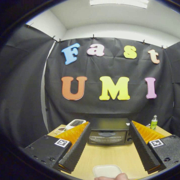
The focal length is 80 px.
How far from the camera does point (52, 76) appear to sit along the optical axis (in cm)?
92.9

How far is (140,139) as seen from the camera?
0.065 metres

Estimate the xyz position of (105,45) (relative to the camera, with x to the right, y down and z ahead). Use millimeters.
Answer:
(176, -717, 952)

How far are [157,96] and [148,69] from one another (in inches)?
17.32

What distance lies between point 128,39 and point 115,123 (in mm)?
1323

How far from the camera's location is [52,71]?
0.935 meters

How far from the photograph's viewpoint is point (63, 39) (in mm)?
1030

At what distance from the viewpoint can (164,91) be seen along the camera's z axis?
71.9 cm

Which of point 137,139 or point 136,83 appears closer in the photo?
point 137,139

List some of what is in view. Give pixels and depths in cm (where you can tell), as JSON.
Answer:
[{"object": "small tray", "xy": [60, 130], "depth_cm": 66.4}, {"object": "black toaster oven", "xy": [109, 132], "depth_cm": 42.4}, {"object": "white appliance", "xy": [75, 123], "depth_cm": 60.3}, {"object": "small green-labelled bottle", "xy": [154, 122], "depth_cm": 47.3}, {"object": "wooden table", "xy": [109, 155]}, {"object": "white dish", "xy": [107, 171]}]

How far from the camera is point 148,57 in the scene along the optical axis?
84.0 centimetres

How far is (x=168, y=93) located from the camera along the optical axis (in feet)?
2.255

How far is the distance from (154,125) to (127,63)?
873mm

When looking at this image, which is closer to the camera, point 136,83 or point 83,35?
point 136,83

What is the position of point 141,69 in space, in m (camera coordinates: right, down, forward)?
(0.645, -0.318, 0.846)

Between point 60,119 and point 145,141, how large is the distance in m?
1.011

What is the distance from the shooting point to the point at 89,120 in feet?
2.747

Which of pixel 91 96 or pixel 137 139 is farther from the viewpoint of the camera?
pixel 91 96
